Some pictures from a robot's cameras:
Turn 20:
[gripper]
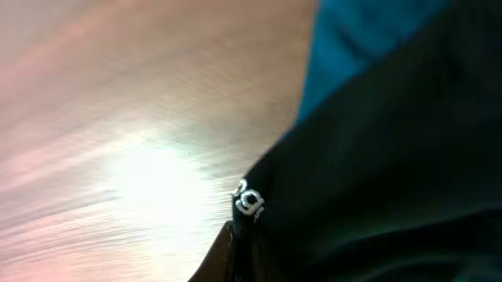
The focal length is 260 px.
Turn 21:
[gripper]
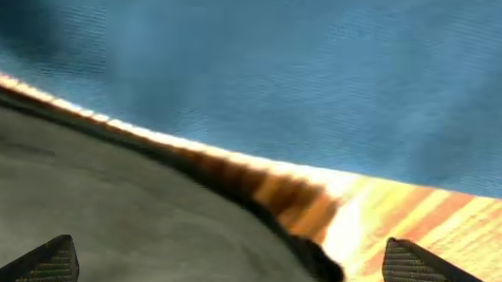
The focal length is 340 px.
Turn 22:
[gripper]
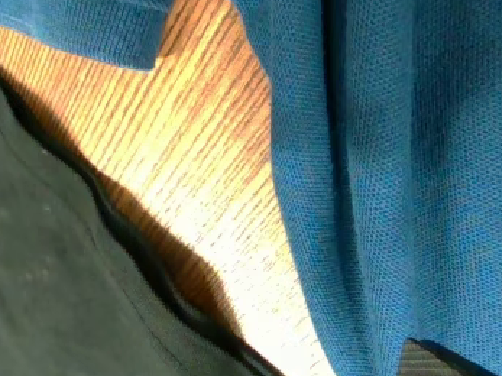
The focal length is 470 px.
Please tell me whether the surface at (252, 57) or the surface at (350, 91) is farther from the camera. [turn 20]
surface at (252, 57)

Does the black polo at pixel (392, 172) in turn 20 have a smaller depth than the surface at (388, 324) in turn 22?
no

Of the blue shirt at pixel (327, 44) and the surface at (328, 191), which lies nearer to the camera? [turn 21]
blue shirt at pixel (327, 44)

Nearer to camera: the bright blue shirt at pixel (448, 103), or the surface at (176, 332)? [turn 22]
bright blue shirt at pixel (448, 103)

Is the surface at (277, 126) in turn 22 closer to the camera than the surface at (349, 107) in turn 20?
yes

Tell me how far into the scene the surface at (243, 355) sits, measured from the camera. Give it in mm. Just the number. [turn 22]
171

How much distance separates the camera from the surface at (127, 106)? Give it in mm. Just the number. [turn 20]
285

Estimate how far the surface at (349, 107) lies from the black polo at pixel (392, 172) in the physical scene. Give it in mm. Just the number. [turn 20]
58

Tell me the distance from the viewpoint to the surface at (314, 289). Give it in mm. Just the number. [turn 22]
142

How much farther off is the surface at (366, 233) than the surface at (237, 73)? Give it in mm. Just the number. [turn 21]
43

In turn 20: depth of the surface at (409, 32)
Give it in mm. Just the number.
189

